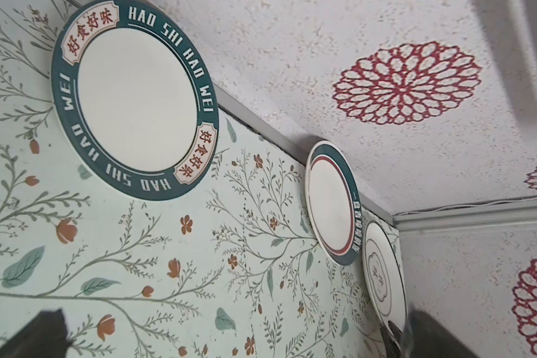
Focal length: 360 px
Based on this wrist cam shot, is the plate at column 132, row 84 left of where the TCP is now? Yes
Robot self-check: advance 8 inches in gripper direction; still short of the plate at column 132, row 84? Yes
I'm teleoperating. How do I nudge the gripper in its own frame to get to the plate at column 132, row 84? 3.5 inches left; 1.2 inches down; 10.1 inches forward
